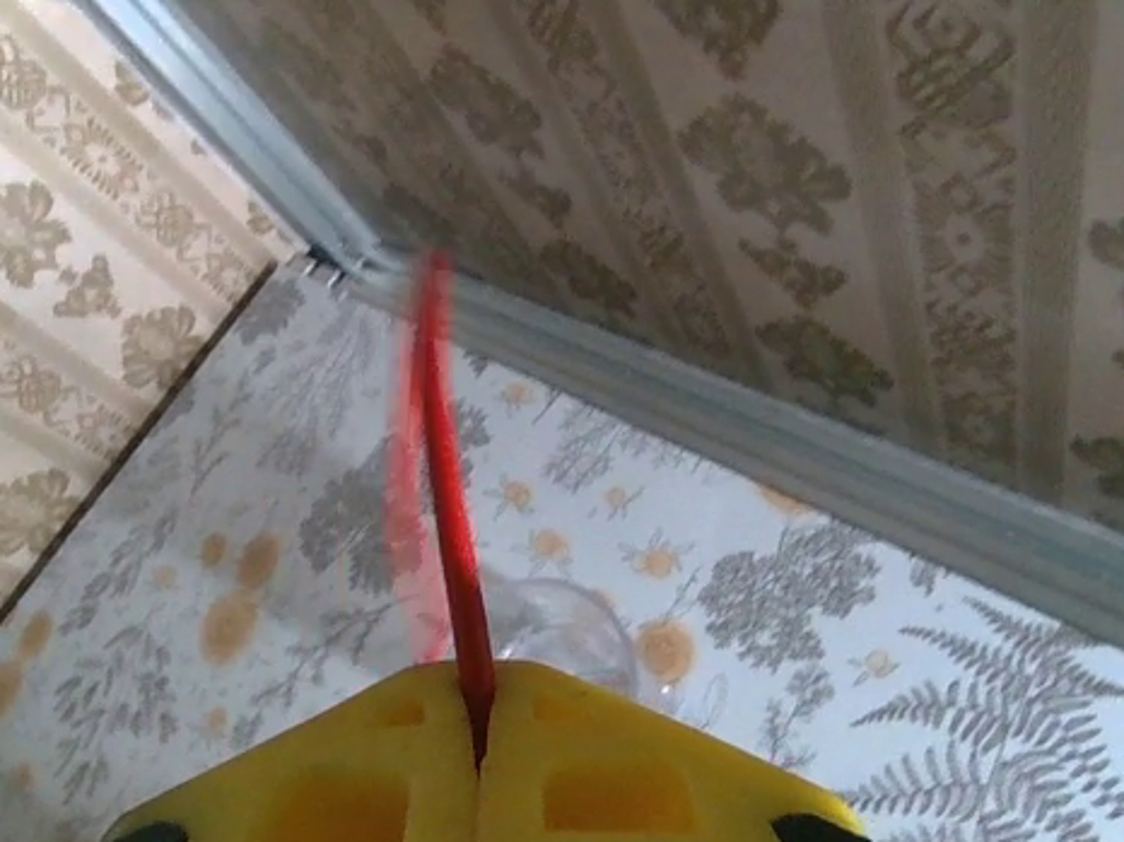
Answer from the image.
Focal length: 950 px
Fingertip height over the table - 13.0 inches
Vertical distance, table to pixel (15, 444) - 2.6 inches
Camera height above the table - 16.5 inches
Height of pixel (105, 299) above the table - 3.2 inches
